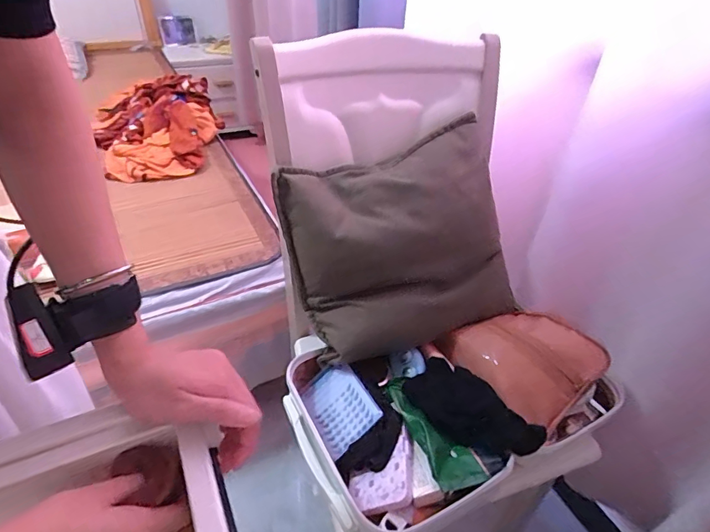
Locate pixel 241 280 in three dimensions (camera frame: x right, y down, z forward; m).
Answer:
(-0.236, 0.030, 0.910)

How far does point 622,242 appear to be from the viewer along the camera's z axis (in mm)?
635

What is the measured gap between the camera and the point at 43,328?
324 mm

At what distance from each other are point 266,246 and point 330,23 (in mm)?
666

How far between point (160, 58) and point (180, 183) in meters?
1.32

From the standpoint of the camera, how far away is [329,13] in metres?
1.19

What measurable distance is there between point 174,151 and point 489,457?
1.15 meters

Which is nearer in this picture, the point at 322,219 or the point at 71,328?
the point at 71,328

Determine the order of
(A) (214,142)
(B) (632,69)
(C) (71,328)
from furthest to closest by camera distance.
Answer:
(A) (214,142), (B) (632,69), (C) (71,328)

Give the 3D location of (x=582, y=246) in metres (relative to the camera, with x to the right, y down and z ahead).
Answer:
(0.384, -0.034, 0.741)

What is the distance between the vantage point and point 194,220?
3.594ft

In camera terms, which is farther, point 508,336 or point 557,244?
point 557,244

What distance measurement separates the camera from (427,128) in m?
0.74

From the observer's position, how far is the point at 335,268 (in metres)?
0.66

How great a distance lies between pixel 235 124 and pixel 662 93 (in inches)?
83.82

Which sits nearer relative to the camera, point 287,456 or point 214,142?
point 287,456

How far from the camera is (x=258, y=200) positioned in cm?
115.0

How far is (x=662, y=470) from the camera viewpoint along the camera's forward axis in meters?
0.75

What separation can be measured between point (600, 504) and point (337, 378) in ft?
1.96

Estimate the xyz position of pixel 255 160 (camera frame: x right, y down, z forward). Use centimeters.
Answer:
(-53.0, -55.7, 232.3)

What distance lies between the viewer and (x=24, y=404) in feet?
1.68

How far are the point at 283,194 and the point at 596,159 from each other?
1.483 feet

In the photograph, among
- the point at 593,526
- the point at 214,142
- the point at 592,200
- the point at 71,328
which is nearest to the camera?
the point at 71,328
